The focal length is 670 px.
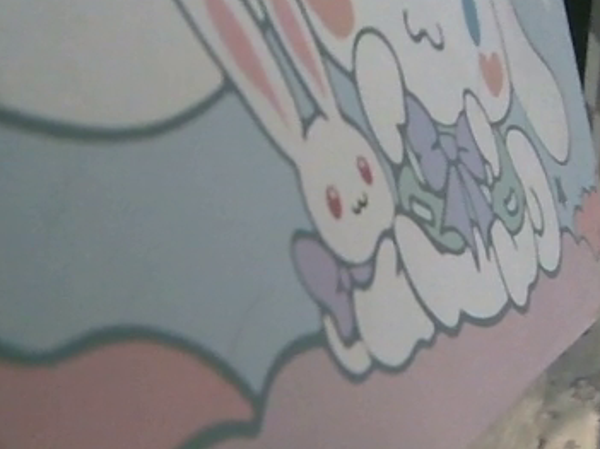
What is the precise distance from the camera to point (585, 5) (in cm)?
42.0

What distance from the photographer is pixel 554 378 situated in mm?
675

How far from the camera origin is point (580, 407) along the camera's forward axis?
2.169 feet

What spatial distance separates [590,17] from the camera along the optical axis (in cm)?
41.9
